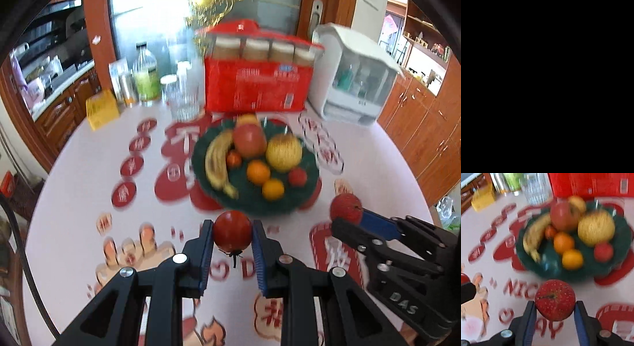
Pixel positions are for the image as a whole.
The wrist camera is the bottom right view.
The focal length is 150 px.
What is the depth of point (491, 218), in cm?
45.7
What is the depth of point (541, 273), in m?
0.246
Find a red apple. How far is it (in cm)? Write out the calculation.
Location: (555, 300)
Edges: (539, 287), (572, 313)
Size in pixels = √((572 - 539)² + (313 - 287)²) = 42 px
Actual size ≈ 3.3 cm
Depth = focal length × actual size / size in pixels = 150 × 3.3 / 42 = 11.8 cm
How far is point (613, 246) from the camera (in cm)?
25.7
